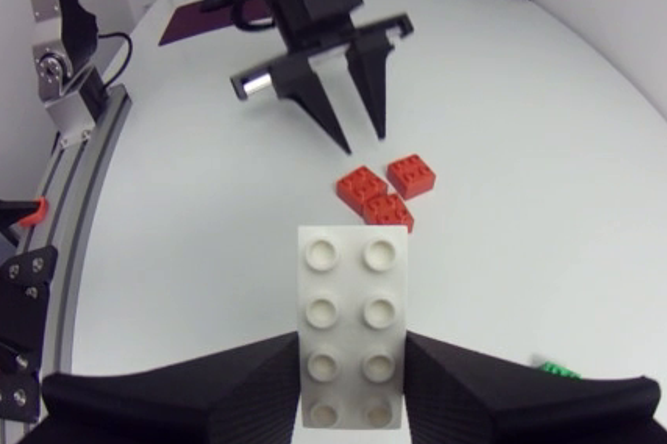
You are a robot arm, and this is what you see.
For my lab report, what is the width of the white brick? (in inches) 1.3
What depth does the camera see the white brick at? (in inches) 4.1
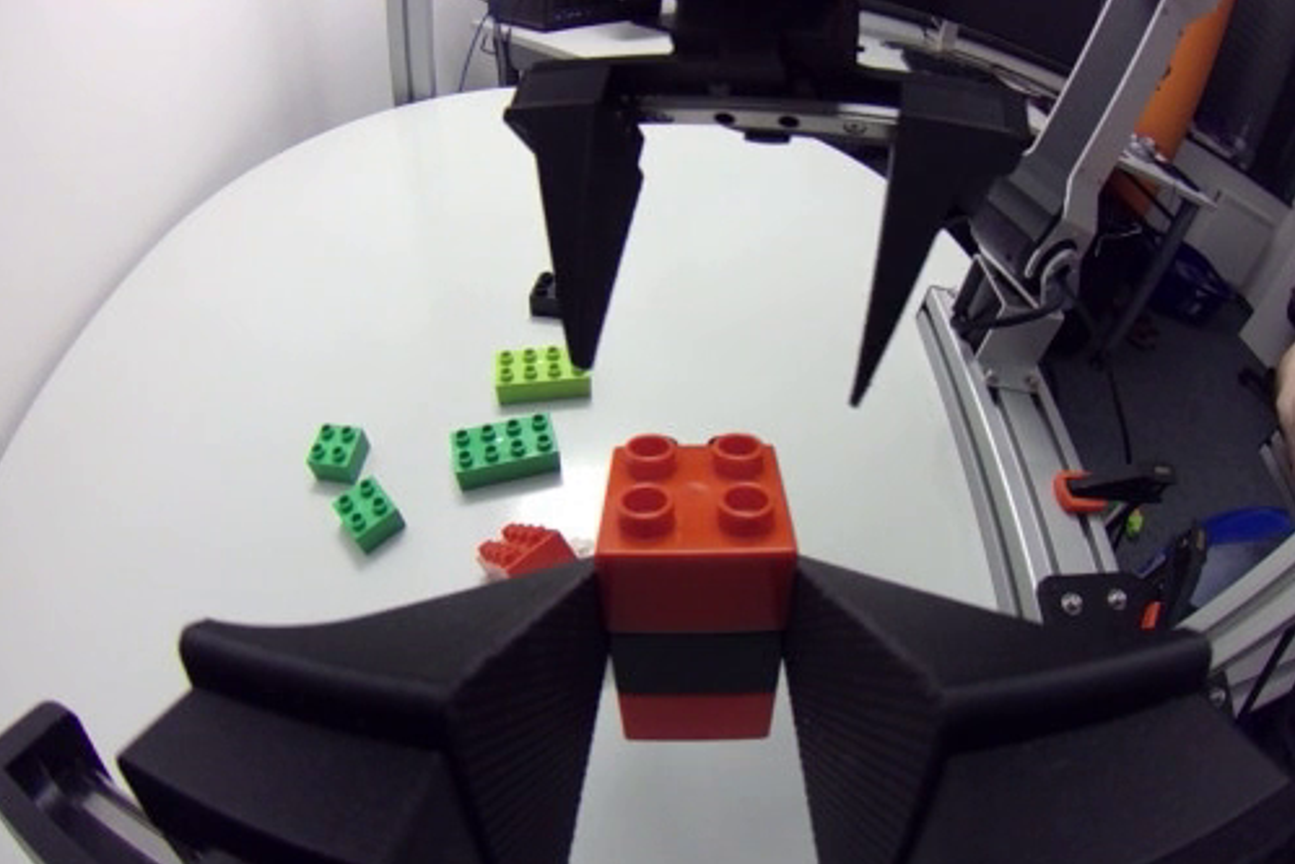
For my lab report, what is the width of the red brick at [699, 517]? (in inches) 1.2
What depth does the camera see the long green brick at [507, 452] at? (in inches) 13.1
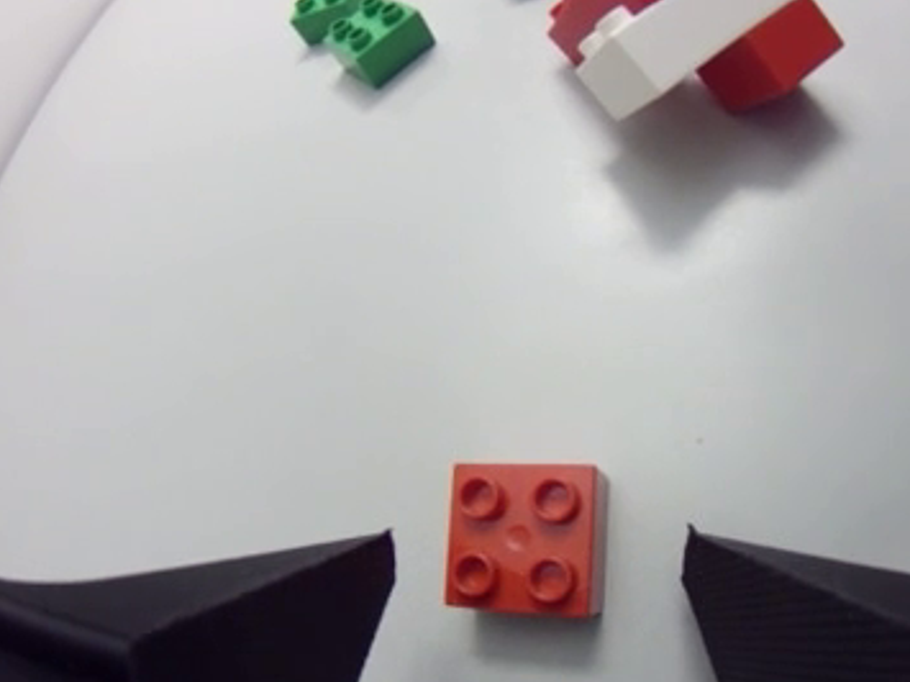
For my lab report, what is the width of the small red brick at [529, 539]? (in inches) 1.2
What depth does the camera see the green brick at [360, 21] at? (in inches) 7.5
